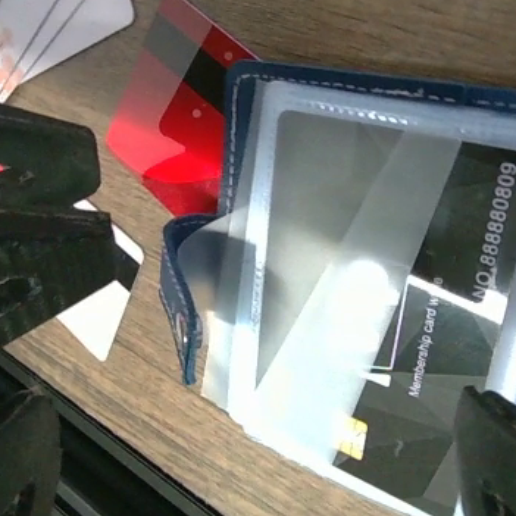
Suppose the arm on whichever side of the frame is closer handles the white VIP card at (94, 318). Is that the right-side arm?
No.
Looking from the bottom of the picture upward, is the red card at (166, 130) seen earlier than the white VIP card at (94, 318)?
No.
